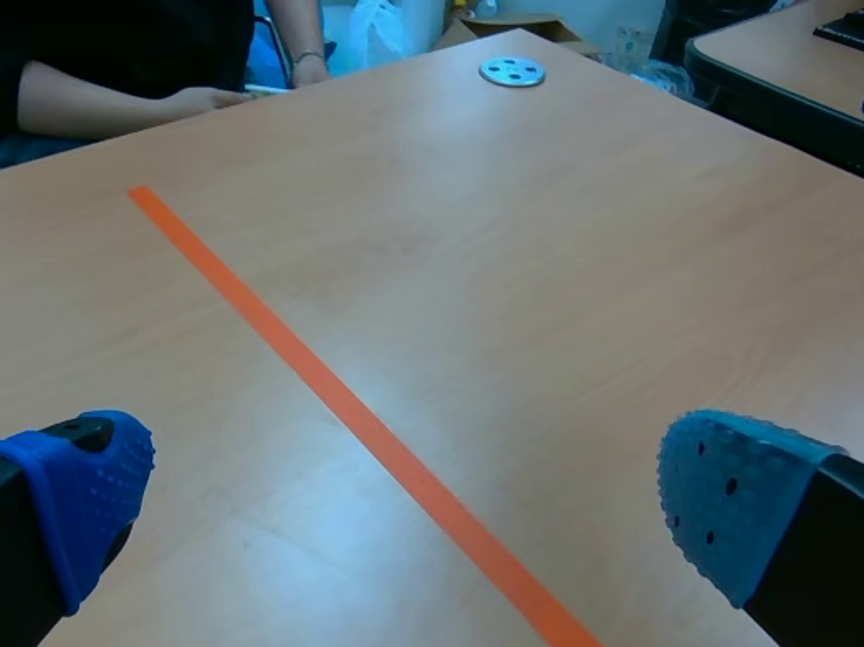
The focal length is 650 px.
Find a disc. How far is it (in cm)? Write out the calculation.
Location: (512, 70)
Opposite edges: (479, 71), (545, 71)
Size in the image = 545 - 479 = 66 px
Actual size ≈ 8.1 cm
Distance = focal length * actual size / size in the image = 650 * 8.1 / 66 = 79.8 cm
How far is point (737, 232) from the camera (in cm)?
56.3
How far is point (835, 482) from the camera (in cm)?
7.3
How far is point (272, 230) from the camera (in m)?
0.53
